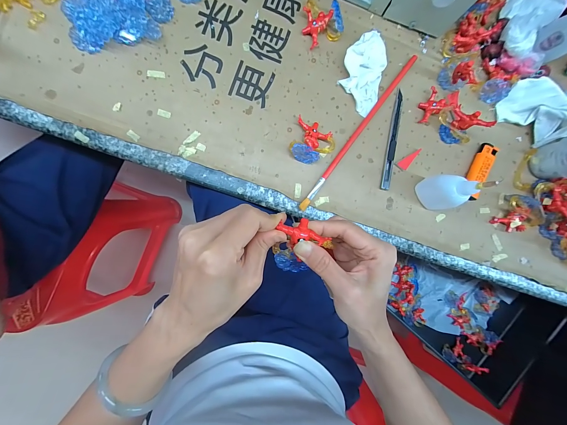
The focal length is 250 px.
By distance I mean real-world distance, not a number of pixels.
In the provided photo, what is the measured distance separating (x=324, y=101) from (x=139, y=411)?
39.8 cm

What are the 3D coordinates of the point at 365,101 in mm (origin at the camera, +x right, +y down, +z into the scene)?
(111, -149, 338)

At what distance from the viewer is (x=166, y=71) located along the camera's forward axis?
0.316 m

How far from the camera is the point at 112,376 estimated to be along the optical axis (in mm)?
228

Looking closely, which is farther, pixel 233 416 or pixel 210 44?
pixel 210 44

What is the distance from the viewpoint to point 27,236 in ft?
1.355

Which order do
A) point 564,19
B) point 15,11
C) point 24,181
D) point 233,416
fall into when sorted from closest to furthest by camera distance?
point 233,416, point 15,11, point 564,19, point 24,181

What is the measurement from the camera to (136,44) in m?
0.313

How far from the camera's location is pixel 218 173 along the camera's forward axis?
0.328 meters

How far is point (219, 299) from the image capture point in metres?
0.179

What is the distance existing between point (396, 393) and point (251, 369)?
17.0cm

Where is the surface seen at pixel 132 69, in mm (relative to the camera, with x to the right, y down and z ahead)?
(-187, -177, 311)

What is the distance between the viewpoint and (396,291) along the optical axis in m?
0.598

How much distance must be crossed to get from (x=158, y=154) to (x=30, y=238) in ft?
0.987

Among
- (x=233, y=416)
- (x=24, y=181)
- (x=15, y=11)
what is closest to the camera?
(x=233, y=416)

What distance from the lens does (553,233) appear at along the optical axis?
364 mm

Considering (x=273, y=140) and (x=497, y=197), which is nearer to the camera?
(x=273, y=140)

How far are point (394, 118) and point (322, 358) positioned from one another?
1.233 feet

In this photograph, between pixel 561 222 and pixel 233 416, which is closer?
pixel 233 416

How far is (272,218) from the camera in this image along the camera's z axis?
19.9 cm

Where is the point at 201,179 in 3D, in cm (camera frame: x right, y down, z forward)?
(-10.6, -4.2, 32.6)

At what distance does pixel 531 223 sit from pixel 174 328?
477 mm

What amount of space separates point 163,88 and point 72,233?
1.150 feet
